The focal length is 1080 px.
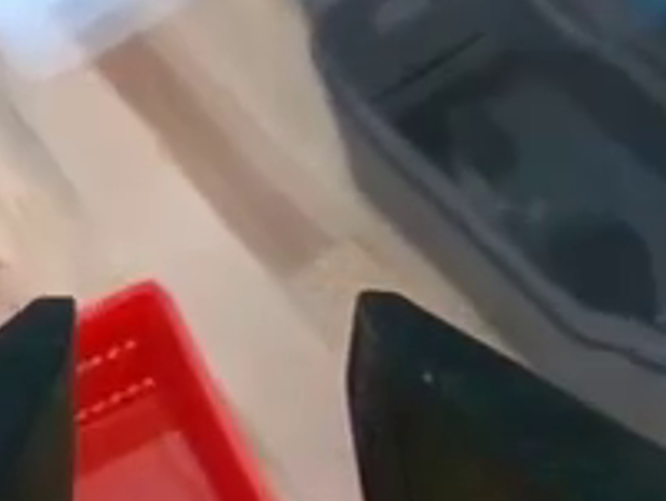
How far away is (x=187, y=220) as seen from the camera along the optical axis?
19.04 inches

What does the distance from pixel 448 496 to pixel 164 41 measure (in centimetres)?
48.3

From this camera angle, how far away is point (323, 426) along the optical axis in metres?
0.431

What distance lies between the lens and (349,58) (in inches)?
16.39

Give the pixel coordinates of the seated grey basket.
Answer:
[598,187]

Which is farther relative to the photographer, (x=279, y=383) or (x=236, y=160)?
(x=236, y=160)

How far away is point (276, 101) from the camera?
515mm

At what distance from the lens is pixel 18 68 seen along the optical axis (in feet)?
1.763

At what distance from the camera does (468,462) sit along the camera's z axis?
81 millimetres

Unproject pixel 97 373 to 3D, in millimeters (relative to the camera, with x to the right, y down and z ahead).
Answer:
(-88, 46, 399)

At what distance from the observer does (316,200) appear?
484 millimetres

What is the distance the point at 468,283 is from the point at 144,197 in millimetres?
153

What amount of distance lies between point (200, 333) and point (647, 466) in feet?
1.266

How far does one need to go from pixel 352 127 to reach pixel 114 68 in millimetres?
145

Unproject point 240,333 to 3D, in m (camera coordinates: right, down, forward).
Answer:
(-0.040, 0.034, 0.454)

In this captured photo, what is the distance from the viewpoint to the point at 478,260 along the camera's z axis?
407mm

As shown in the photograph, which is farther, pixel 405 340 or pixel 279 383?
pixel 279 383
